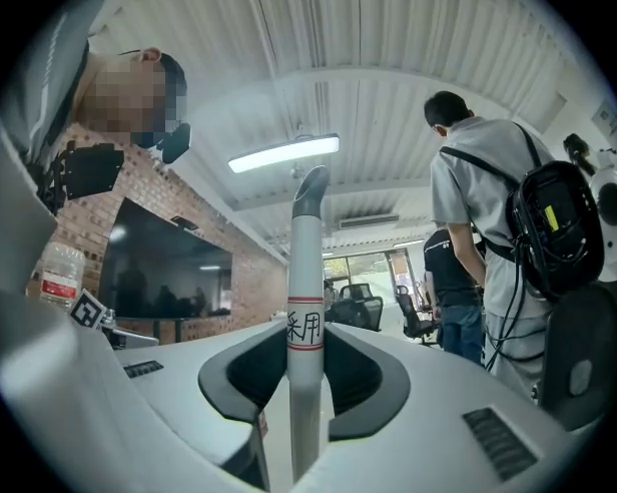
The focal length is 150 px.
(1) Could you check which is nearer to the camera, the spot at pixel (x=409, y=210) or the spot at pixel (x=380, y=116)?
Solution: the spot at pixel (x=380, y=116)
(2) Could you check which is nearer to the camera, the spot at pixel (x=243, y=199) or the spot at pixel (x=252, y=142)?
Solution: the spot at pixel (x=252, y=142)
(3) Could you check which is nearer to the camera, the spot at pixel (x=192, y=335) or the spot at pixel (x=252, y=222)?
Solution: the spot at pixel (x=192, y=335)
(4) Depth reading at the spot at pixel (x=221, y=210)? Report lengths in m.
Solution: 2.33 m
